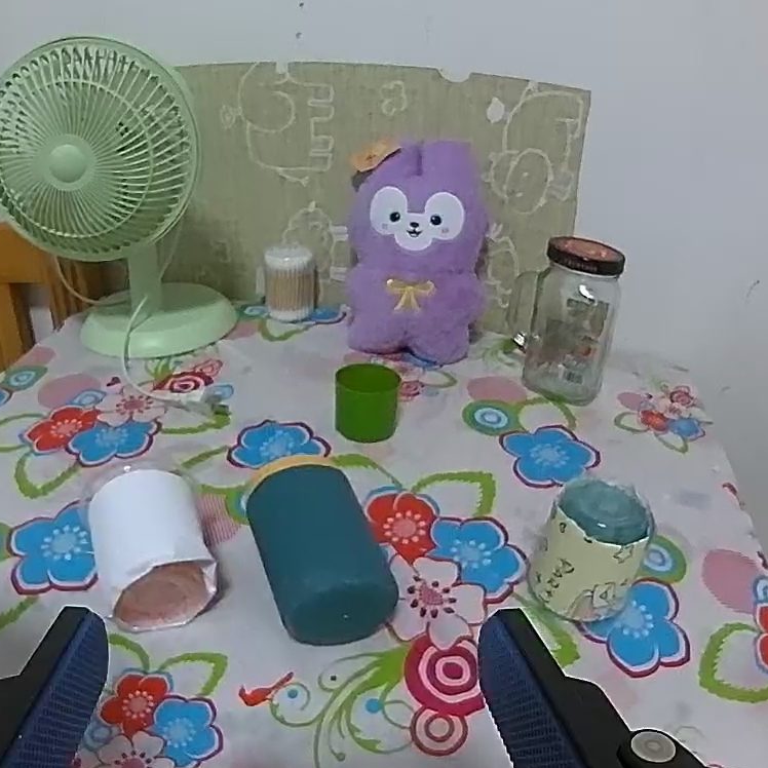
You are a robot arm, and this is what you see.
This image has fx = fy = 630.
Operator: Before the grasp: does the small green cup seen at (365, 400) fit within a 0.02 meters grip aperture? True or false?
Robot: false
Operator: Which one is closer to the lens, the pale yellow printed cup seen at (594, 546) or the small green cup seen at (365, 400), in this image? Answer in a sentence.
Robot: In the comparison between the pale yellow printed cup seen at (594, 546) and the small green cup seen at (365, 400), the closer to the camera is the pale yellow printed cup.
